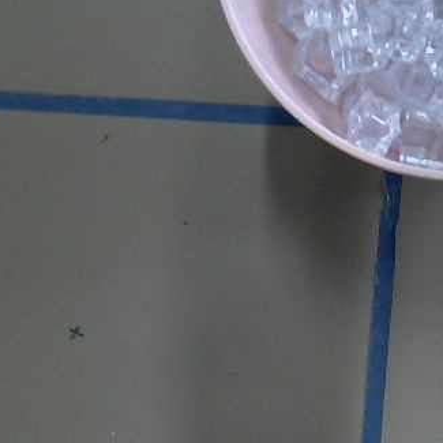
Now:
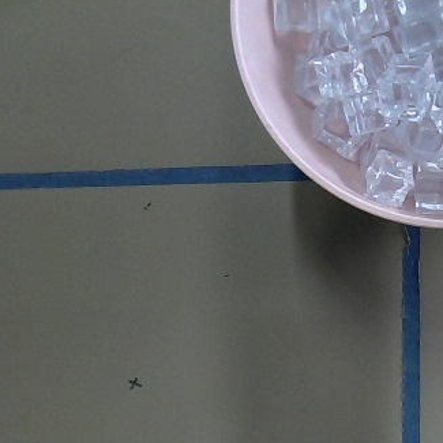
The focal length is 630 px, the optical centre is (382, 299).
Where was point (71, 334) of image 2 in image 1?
[8, 273]
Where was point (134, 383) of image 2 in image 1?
[75, 332]
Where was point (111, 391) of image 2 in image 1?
[47, 339]
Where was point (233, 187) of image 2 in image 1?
[201, 126]
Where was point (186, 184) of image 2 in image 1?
[149, 119]
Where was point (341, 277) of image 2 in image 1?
[311, 234]
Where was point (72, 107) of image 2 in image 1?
[29, 22]
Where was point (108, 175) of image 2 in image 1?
[63, 101]
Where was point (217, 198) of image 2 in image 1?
[182, 137]
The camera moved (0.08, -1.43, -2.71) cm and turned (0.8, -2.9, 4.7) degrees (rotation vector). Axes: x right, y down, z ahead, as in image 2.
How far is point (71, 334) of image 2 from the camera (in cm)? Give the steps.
Match in image 1: (8, 273)
Lens distortion: small
Without the rotation = (8, 273) rotated by (-0.8, 2.9, -4.7) degrees = (49, 311)
Parallax in y = 311 - 334 = -23 px
Pixels from centre = 311 - 299 = 12 px
Depth = (focal length × move down - pixels from centre × move ahead) / parallax = (630 × (-1.43) - 12 × (-2.71)) / (-23) = (-900.9 - (-32.52)) / (-23) = -868.38 / (-23) = 37.8 cm
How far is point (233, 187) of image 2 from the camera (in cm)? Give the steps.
Match in image 1: (201, 126)
Lens distortion: small
Without the rotation = (201, 126) rotated by (-0.8, 2.9, -4.7) degrees = (223, 152)
Parallax in y = 152 - 187 = -35 px
Pixels from centre = 152 - 299 = -147 px
Depth = (focal length × move down - pixels from centre × move ahead) / parallax = (630 × (-1.43) - (-147) × (-2.71)) / (-35) = (-900.9 - 398.37) / (-35) = -1299.27 / (-35) = 37.1 cm
